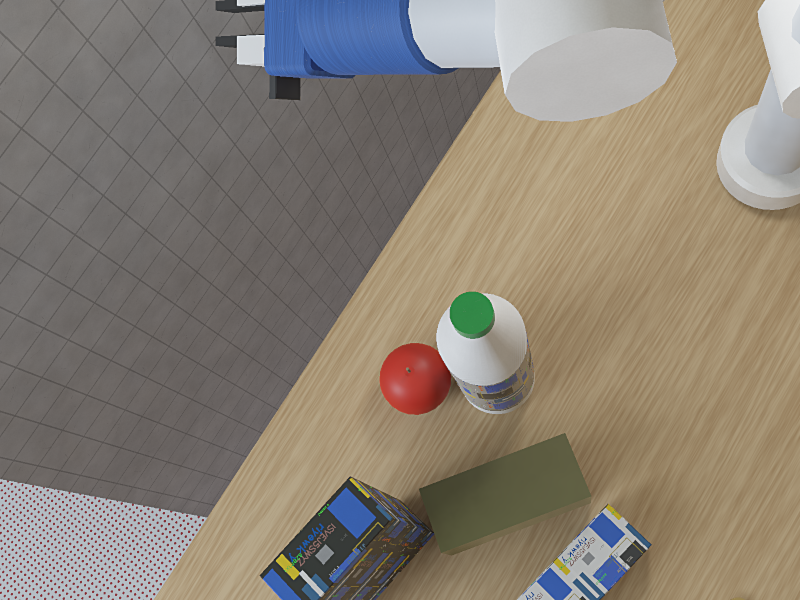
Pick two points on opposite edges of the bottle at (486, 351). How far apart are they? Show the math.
Physical size ≈ 6.2 cm
Edges: (449, 370), (525, 332)
Apparent size = sqrt((525 - 449)^2 + (370 - 332)^2) = 85 px
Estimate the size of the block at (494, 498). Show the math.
Physical size ≈ 12.4 cm
Edges: (431, 523), (579, 467)
Apparent size = sqrt((579 - 431)^2 + (523 - 467)^2) = 158 px
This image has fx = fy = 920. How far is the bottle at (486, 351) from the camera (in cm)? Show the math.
Distance from the camera = focal length * physical size / apparent size = 920 * 6.2 / 85 = 67.1 cm
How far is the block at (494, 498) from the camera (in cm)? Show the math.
Distance from the camera = focal length * physical size / apparent size = 920 * 12.4 / 158 = 72.2 cm
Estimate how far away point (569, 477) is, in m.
0.718
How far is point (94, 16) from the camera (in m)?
0.851
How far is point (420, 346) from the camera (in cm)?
78.8
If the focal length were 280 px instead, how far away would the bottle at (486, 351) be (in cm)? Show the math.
Distance from the camera = focal length * physical size / apparent size = 280 * 6.2 / 85 = 20.4 cm
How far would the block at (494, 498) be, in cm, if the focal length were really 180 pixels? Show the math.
Distance from the camera = focal length * physical size / apparent size = 180 * 12.4 / 158 = 14.1 cm
